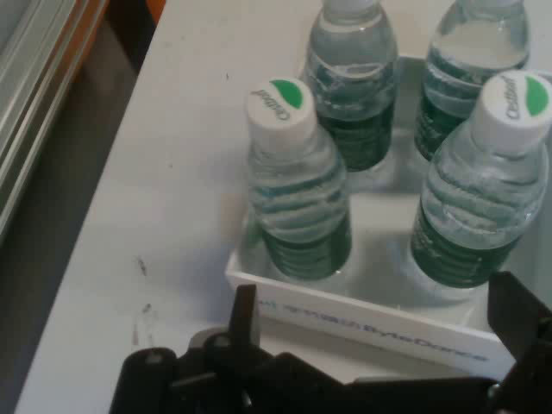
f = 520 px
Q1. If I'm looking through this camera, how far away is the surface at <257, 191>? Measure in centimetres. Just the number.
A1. 28.3

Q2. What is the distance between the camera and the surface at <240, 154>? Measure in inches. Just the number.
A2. 18.4

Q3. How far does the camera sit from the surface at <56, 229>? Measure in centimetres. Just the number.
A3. 78.8

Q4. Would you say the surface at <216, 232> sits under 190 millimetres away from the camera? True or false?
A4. false

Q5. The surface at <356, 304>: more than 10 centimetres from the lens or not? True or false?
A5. true

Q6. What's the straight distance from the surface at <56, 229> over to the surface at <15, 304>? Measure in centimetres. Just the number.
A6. 13.7

